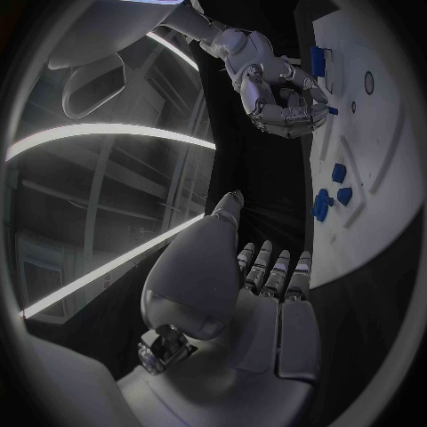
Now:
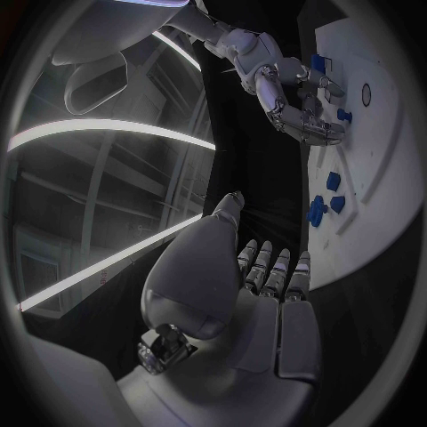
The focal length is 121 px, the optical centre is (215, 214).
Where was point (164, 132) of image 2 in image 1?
[163, 133]
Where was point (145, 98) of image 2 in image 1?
[143, 100]
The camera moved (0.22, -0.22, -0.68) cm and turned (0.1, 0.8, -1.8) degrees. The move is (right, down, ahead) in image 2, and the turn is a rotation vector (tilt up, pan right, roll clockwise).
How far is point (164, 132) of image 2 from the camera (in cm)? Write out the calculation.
Match in image 1: (163, 133)
Lens distortion: too large to triangulate
Depth: about 145.0 cm
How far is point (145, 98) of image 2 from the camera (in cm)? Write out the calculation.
Match in image 1: (143, 100)
Lens distortion: too large to triangulate
Depth: about 168.7 cm
